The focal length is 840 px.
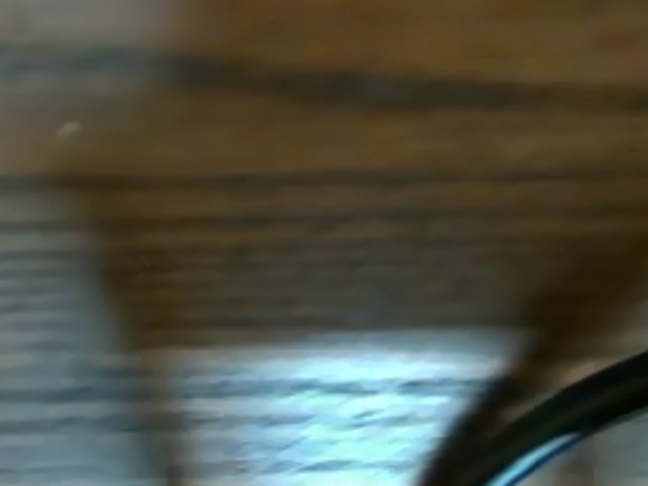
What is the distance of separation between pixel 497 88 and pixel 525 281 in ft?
0.06

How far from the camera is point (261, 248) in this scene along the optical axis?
6.9cm

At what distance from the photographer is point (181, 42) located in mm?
61

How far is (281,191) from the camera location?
0.217 ft

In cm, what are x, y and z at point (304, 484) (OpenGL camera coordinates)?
(-0.2, -2.4, -8.3)

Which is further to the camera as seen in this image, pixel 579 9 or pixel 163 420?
pixel 163 420

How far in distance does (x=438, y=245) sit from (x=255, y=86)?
1.9 centimetres

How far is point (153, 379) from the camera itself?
0.250 ft

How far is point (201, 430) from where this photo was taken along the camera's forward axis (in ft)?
0.26

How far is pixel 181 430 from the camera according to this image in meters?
0.08

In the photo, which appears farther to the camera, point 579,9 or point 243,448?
point 243,448

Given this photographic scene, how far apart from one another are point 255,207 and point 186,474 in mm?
31

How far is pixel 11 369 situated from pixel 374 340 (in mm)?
32

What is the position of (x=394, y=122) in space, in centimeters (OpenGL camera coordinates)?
(0.5, 0.9, -6.3)

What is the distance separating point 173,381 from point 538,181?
3.7 cm

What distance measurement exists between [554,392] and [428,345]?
0.044ft

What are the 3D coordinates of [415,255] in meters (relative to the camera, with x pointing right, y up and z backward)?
(0.008, -0.001, -0.069)

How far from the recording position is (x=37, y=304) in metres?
0.07

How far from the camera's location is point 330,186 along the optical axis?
2.60 inches

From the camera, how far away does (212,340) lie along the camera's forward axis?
7.4cm
